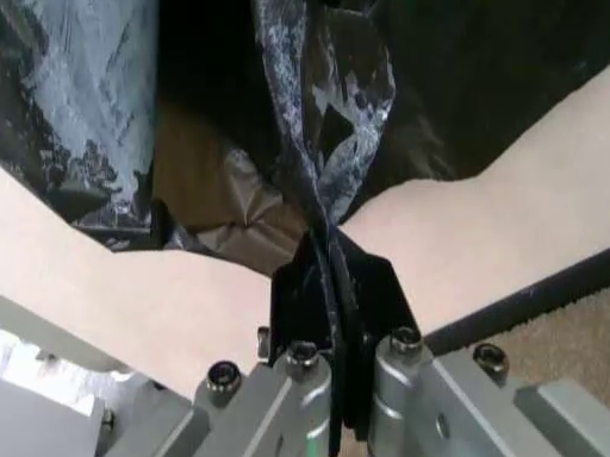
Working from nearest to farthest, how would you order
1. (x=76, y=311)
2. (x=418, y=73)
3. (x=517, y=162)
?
(x=418, y=73), (x=517, y=162), (x=76, y=311)

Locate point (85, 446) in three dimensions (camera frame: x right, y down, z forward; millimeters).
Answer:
(-624, 464, 1035)

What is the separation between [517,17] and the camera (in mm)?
245

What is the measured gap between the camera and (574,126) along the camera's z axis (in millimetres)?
355

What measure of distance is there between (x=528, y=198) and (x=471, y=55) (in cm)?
19.2

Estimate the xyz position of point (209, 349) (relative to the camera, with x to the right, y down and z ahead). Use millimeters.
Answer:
(-145, 136, 568)

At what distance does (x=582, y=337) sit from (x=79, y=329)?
0.657m

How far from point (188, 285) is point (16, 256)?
0.204 m

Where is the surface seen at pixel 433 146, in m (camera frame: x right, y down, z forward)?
(0.098, -0.047, 0.308)

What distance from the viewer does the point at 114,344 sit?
1.832 feet

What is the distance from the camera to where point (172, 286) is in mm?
477

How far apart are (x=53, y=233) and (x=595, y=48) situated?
497mm

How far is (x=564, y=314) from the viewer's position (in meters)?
0.498

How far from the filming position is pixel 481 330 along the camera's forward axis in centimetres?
54.1

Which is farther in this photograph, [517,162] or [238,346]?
[238,346]

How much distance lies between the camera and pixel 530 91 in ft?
0.901

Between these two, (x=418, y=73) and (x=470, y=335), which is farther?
(x=470, y=335)

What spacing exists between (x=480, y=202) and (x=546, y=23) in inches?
7.01

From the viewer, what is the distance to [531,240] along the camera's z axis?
44.0 cm

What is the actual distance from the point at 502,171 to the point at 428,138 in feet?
0.407

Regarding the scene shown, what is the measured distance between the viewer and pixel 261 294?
490 mm

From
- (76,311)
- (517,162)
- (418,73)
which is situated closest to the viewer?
(418,73)

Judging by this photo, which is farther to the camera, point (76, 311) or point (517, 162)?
point (76, 311)
